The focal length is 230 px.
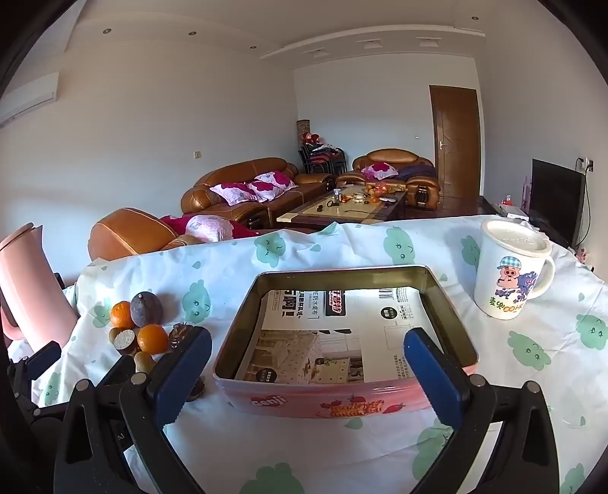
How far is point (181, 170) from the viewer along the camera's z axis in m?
2.321

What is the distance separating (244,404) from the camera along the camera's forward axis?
0.153 m

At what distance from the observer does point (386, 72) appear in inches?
119.44

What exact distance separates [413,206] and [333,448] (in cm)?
339.0

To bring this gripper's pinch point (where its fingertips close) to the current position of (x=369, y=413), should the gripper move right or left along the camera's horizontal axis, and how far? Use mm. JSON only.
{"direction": "right", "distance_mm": 47}

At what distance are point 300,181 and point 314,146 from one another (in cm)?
99.0

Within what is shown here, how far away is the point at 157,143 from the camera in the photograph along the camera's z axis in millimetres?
1938

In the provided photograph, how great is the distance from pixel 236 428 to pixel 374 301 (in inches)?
8.00

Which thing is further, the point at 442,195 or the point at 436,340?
the point at 442,195

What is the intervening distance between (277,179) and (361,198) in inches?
57.04

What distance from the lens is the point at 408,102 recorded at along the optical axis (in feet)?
10.432

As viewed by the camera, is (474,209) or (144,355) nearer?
(144,355)

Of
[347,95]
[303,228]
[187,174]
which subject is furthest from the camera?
[347,95]

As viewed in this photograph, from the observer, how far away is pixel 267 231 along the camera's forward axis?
67.36 inches

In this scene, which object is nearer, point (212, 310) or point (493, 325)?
point (493, 325)

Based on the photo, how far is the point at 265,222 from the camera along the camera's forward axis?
2310mm

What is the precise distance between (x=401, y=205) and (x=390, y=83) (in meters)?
2.997

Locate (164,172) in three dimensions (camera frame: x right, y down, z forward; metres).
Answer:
(-1.596, -1.002, 2.124)

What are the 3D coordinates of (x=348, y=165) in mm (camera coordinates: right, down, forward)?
(809, -1882, 4233)

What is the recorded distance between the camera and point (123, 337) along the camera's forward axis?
208 millimetres

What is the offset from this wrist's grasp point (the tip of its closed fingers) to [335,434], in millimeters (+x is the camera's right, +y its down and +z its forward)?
(20, 93, 11)

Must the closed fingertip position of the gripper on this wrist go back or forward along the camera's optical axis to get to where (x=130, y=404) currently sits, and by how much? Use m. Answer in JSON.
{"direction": "back", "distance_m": 0.084}

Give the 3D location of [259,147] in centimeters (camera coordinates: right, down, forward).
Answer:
(-76.4, -185.1, 339.0)

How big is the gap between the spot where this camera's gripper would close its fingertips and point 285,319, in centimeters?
13.7

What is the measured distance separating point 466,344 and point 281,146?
431.1 centimetres

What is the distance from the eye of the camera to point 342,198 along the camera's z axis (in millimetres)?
1993

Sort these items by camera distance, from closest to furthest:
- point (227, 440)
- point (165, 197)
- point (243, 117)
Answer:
1. point (227, 440)
2. point (165, 197)
3. point (243, 117)
